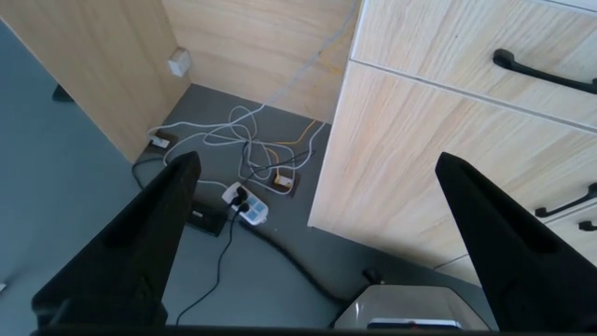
Given 60 centimetres, is the drawer fronts at <448, 111> nearer the camera than that? Reply YES or NO.
YES
What depth would a depth sensor at the camera report for pixel <420, 216>? Answer in centimetres. Roughly is fine. Spell it out.
seventy-two centimetres
Camera-to-pixel <352, 93> range? Answer in centimetres. Roughly is fine. Spell it out.
forty-seven centimetres
Is the separation between pixel <156, 130> and the camera under 80 centimetres? Reply YES or NO.
NO
please estimate depth for pixel <566, 58>
Answer in centimetres. Roughly is fine. Spell it out.
thirty-three centimetres
closer to camera: pixel <517, 151> or pixel <17, 277>?
pixel <517, 151>
Camera distance of pixel <294, 317>? Answer in centimetres. Roughly is fine. Spell it out.
ninety-one centimetres
How far from the drawer fronts at <448, 111> is pixel <352, 93>? Answer in centimetres. Roughly is fine. Spell it out.
fourteen centimetres
